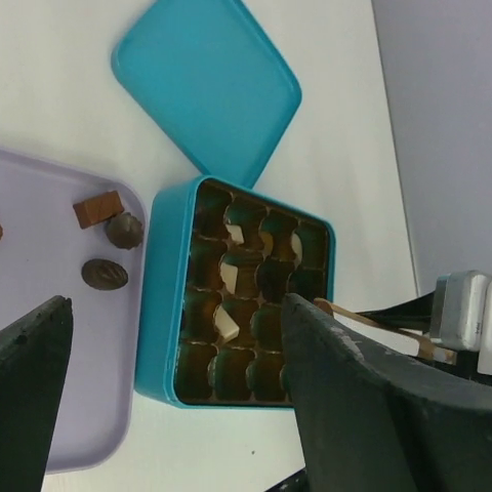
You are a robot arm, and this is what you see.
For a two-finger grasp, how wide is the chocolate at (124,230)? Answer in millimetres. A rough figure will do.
30
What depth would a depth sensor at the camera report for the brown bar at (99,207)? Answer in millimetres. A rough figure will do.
342
